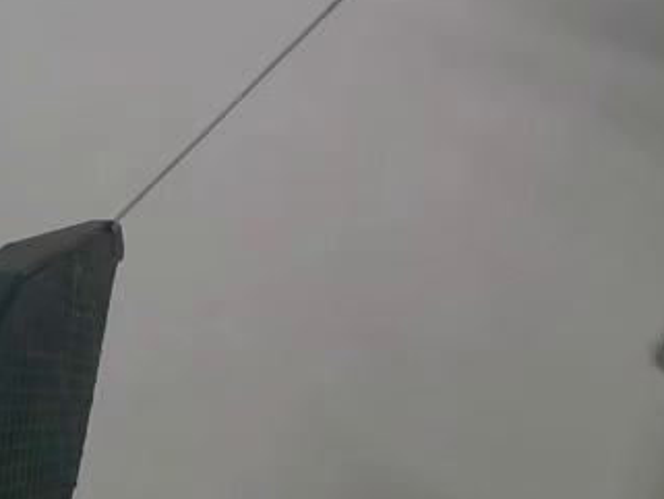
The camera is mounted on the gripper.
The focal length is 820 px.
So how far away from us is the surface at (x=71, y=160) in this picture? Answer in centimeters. Approximately 24.4cm
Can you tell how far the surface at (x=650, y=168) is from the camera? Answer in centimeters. Approximately 19.2cm
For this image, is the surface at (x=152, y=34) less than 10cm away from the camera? No
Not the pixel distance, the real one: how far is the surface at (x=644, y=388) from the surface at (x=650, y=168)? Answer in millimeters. Approximately 56mm
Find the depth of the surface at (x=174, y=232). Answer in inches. Approximately 8.6in
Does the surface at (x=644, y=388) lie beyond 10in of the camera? No
